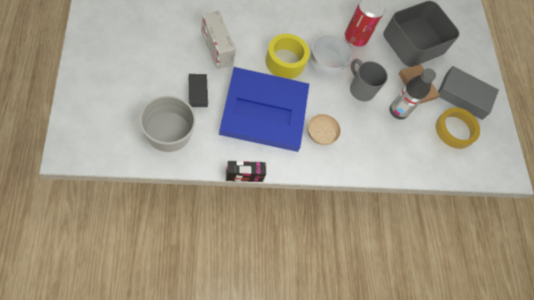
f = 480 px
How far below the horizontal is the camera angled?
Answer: Around 63°.
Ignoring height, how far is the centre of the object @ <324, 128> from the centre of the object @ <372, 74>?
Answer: Around 17.1 centimetres.
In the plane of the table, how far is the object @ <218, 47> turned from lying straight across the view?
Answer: Around 68°.
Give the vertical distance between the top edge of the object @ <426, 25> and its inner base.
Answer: Around 6.3 centimetres.
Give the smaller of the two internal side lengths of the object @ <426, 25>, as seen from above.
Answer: Around 12.7 centimetres.
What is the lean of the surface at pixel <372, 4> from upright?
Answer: Around 90°.
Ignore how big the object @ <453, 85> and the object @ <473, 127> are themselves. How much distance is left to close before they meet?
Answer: Around 1.7 centimetres.
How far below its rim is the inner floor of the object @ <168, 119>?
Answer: Around 5.4 centimetres.
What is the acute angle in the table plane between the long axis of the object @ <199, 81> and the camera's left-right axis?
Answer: Around 85°.
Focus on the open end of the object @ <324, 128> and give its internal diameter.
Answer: Around 7.6 centimetres.
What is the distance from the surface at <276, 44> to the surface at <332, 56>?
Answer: Around 15.5 centimetres.
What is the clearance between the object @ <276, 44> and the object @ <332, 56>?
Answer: Around 0.7 centimetres.
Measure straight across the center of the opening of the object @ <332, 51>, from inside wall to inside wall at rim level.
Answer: Around 9.8 centimetres.
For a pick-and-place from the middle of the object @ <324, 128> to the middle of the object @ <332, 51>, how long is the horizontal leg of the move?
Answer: Around 20.5 centimetres.
